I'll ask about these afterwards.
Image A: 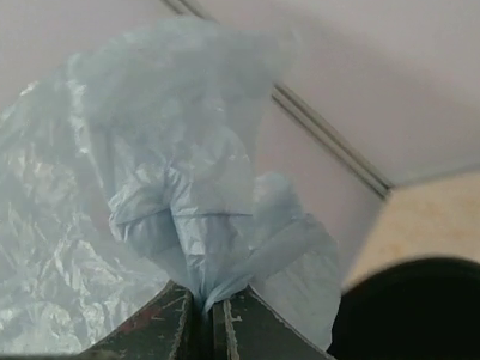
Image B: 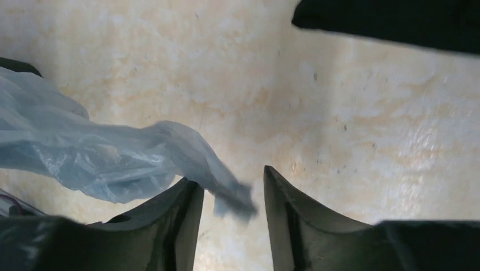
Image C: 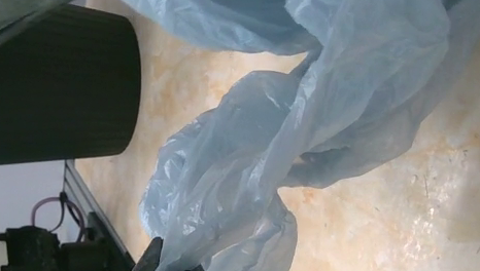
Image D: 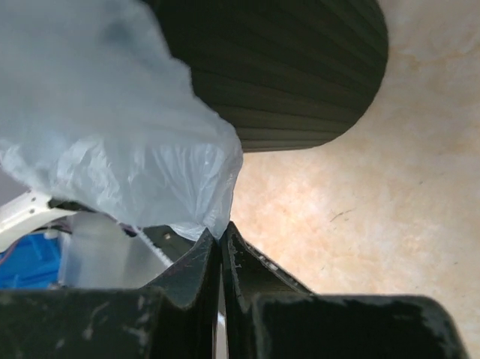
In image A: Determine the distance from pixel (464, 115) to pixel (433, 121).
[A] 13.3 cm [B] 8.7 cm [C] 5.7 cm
C
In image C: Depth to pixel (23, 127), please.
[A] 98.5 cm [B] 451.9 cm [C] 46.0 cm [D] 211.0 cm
C
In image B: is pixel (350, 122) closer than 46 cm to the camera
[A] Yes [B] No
A
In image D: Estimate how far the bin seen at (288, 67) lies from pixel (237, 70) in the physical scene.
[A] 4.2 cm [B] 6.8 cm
A
